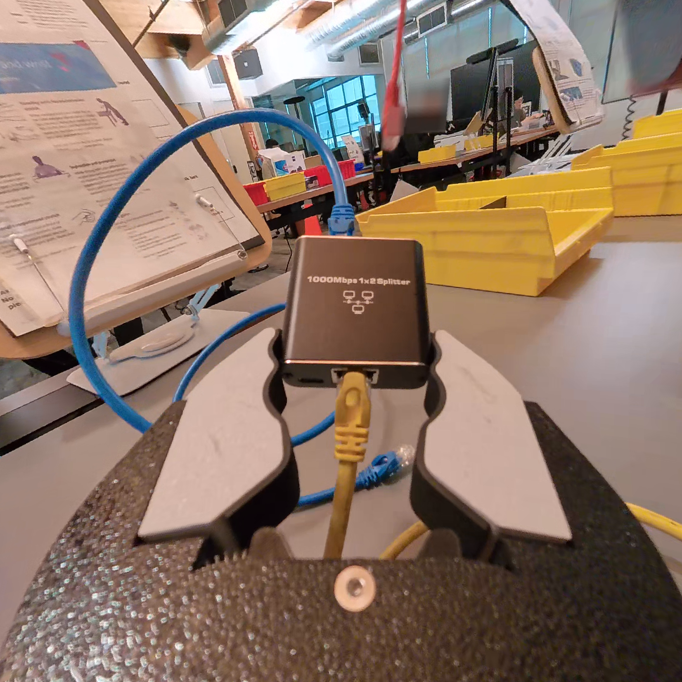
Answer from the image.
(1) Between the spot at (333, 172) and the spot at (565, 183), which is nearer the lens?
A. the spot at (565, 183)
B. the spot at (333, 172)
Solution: B
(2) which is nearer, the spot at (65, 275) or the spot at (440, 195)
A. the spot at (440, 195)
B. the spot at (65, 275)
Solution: B
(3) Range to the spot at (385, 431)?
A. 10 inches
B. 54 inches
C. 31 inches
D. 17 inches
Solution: A
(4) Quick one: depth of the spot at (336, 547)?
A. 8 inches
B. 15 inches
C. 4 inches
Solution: C
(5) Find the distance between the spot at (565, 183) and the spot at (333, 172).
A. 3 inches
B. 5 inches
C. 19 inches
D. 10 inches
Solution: C
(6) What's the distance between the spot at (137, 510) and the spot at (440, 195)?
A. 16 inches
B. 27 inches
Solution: B
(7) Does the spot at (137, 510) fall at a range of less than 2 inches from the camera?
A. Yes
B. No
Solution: B
